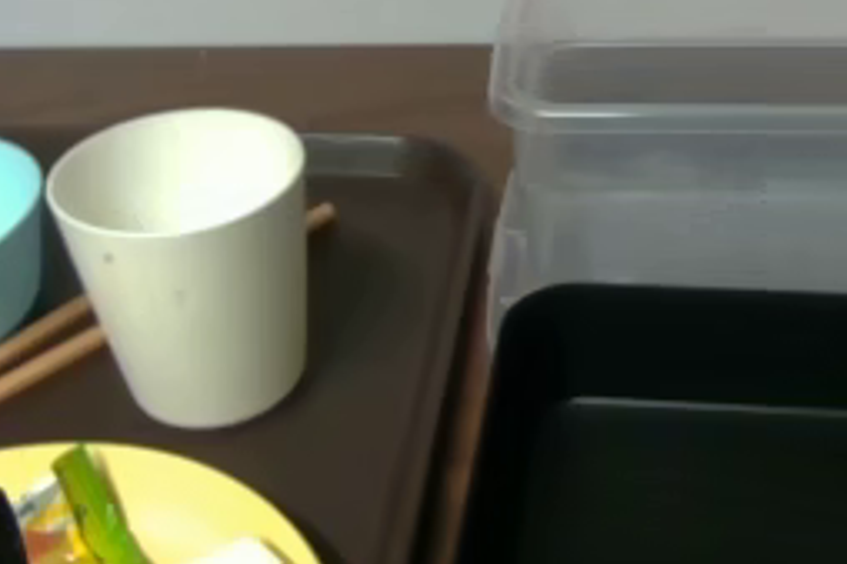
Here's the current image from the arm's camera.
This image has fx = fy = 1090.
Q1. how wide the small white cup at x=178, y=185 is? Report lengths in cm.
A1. 6.4 centimeters, roughly.

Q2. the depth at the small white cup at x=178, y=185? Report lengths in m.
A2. The depth is 0.356 meters.

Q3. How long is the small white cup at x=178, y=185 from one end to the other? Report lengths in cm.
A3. Maybe 10.0 centimeters.

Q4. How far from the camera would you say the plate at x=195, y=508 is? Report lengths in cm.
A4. I'd say 30.9 centimeters.

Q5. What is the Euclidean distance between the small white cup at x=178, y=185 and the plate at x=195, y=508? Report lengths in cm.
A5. Close to 10.6 centimeters.

